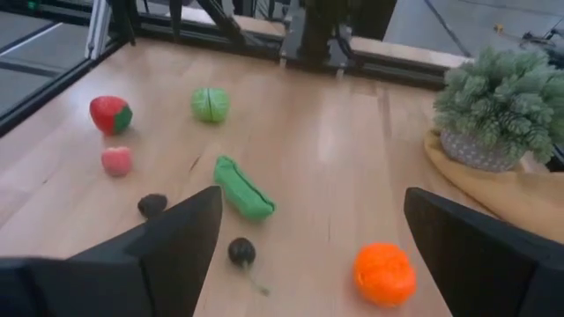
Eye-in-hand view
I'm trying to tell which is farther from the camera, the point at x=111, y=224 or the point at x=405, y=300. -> I'd go with the point at x=111, y=224.
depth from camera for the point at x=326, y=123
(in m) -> Roughly 0.426 m from the viewpoint.
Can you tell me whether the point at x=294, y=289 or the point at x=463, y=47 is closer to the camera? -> The point at x=294, y=289 is the nearer one.
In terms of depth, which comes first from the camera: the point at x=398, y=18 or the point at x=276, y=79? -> Going with the point at x=276, y=79.
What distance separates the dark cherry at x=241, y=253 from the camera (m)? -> Roughly 0.251 m.
